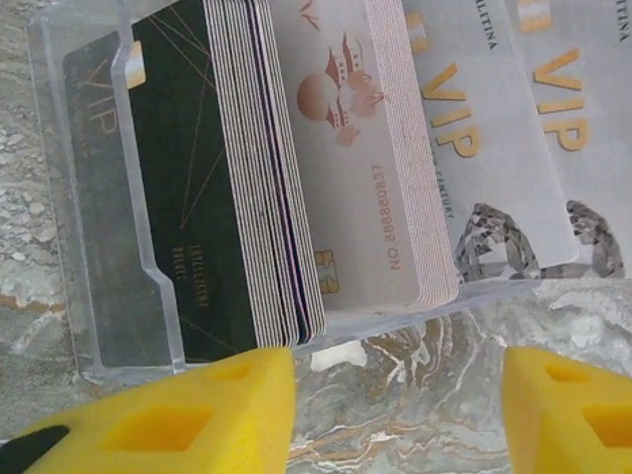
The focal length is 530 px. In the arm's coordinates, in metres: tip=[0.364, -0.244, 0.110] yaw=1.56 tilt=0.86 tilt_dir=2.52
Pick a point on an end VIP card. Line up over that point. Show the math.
End VIP card: pixel (594, 121)
Going straight down, the gripper lands at: (308, 357)
Error right in the image ~ 0.067 m
Error up in the image ~ 0.061 m
Image right, in the arm's axes = (cos(yaw), sin(yaw)) = (cos(1.56), sin(1.56)) = (0.011, 1.000)
Image up, in the arm's axes = (-sin(yaw), cos(yaw)) = (-1.000, 0.011)
Move = error right * image right + error up * image up = 0.067 * (0.011, 1.000) + 0.061 * (-1.000, 0.011) = (-0.060, 0.068) m
New position = tip + move = (0.364, -0.244) + (-0.060, 0.068) = (0.304, -0.176) m
Distance to move = sqrt((-0.060)**2 + 0.068**2) = 0.091 m
Lined up before the move (within 0.02 m)? 0.091 >= 0.02, so no
